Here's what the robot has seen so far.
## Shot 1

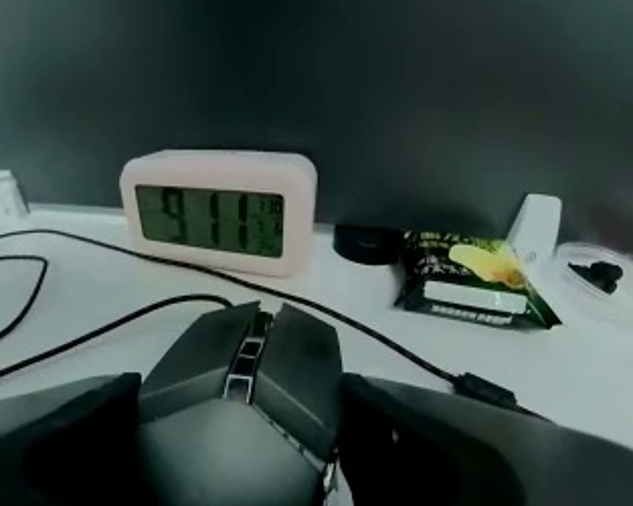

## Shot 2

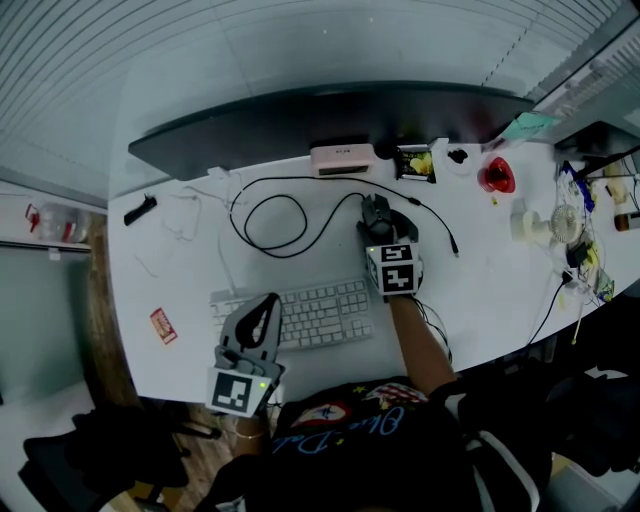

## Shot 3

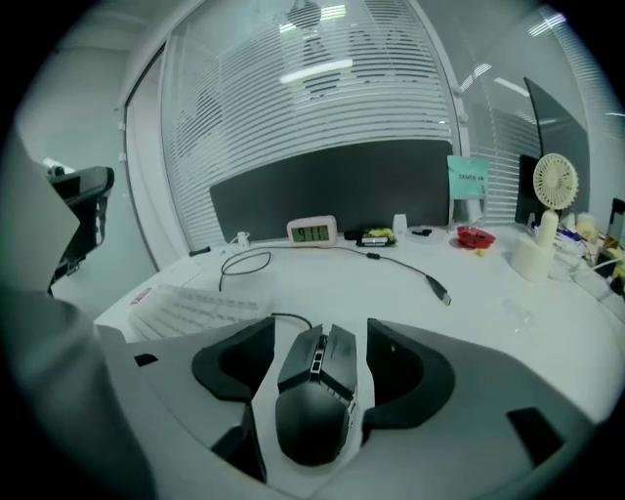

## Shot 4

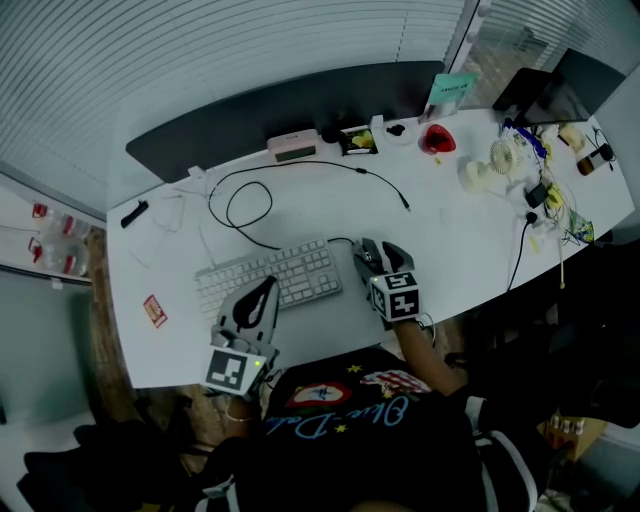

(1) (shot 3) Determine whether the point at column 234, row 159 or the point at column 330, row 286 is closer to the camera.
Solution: The point at column 330, row 286
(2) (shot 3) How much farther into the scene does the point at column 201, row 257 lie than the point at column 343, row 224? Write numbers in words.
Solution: Nine centimetres
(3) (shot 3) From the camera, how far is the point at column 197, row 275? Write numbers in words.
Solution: Thirty-seven centimetres
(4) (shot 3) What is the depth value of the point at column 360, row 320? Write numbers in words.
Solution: Seventeen centimetres
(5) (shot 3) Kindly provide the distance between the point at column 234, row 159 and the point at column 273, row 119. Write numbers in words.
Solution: Twenty-one centimetres
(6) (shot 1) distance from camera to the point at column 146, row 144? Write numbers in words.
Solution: Twenty-one centimetres
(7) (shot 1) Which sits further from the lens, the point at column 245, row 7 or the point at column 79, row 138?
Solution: The point at column 79, row 138
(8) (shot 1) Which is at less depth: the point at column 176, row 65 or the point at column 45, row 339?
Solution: The point at column 45, row 339
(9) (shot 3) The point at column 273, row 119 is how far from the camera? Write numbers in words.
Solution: Thirty-nine centimetres
